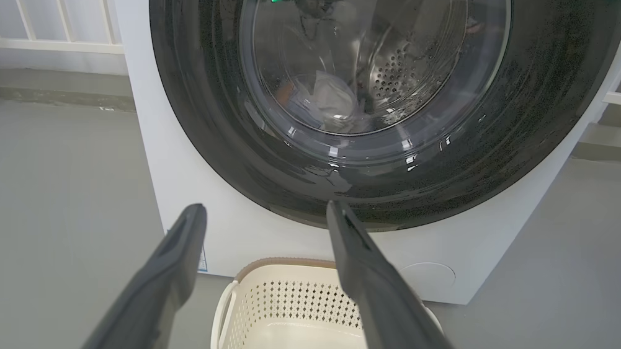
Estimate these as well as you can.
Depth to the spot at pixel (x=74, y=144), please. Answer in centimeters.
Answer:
81.0 centimeters.
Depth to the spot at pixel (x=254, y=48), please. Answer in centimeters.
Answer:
33.1 centimeters.
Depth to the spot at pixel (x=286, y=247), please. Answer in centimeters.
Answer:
50.6 centimeters.
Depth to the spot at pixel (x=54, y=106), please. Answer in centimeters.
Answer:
95.9 centimeters.
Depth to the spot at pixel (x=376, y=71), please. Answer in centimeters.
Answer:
35.8 centimeters.
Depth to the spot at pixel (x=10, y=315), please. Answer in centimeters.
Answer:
44.4 centimeters.
